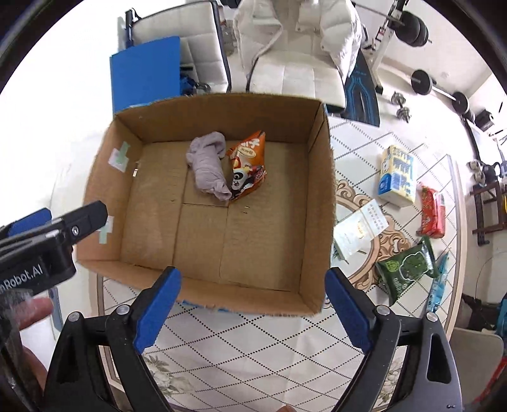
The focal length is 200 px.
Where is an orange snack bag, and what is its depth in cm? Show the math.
Pixel: (248, 162)
Edges: (231, 165), (264, 164)
Apparent span = √((264 - 231)² + (165 - 164)²) = 33 px
Real span ≈ 4.6 cm
Distance = focal length × real span / apparent span = 200 × 4.6 / 33 = 27.9 cm
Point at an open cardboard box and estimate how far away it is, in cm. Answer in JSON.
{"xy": [320, 177], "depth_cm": 22.7}
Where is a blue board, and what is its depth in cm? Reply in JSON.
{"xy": [146, 72], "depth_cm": 50.7}
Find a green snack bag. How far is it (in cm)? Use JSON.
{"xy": [407, 265], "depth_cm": 23.7}
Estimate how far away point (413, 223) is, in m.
0.276
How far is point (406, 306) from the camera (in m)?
0.251
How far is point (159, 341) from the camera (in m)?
0.277
